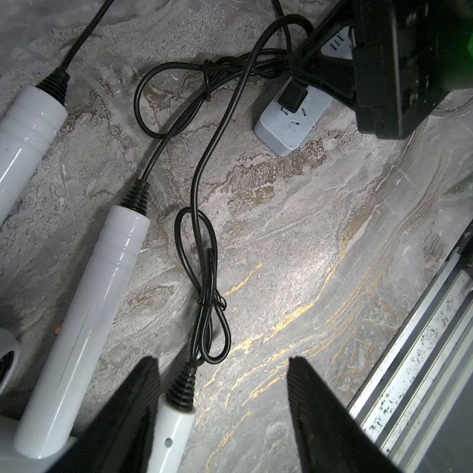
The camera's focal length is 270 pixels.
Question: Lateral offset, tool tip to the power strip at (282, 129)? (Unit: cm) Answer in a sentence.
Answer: The left/right gap between the gripper fingers and the power strip at (282, 129) measures 5.2cm to the right.

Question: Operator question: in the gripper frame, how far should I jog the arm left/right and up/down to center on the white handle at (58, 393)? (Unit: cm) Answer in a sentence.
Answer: To center the white handle at (58, 393) on the tool axis, the gripper moves 11.5cm to the left and 9.3cm down.

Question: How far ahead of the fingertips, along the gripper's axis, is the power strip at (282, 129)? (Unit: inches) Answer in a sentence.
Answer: In the gripper's forward direction, the gap from the tips to the power strip at (282, 129) measures 7.4in.

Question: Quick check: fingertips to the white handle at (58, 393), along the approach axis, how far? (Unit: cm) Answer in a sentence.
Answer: Along the tool axis, the white handle at (58, 393) sits beyond the tool tip by 5.1cm.

